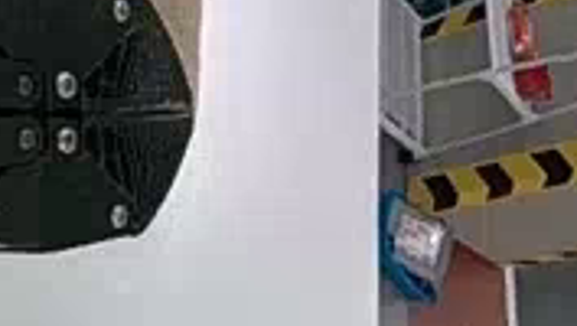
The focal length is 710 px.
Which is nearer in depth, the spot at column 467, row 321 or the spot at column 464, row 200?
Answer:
the spot at column 464, row 200
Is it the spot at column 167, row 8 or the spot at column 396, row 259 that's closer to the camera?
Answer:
the spot at column 167, row 8
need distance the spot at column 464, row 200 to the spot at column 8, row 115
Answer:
2.1 m
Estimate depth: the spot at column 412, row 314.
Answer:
2.2 m
